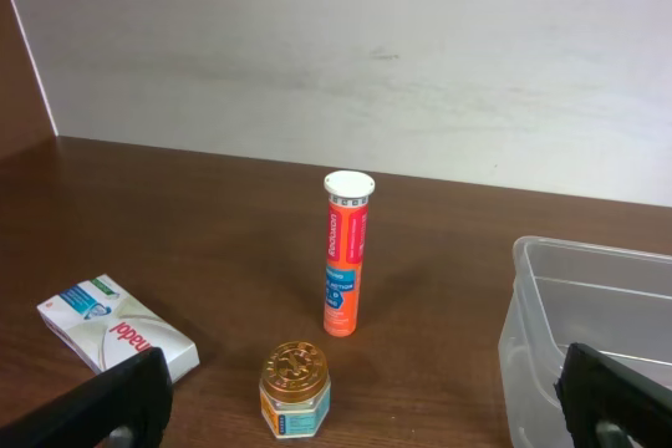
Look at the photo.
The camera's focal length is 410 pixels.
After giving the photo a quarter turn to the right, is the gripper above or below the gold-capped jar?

Below

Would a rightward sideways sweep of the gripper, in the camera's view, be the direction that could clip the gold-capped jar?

No

